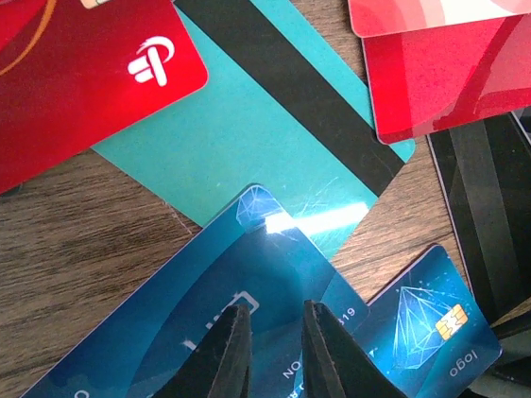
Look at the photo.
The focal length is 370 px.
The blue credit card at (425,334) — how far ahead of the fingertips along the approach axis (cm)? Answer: 1.6
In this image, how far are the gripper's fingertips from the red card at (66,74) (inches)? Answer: 2.9
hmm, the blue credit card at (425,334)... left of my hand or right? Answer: right
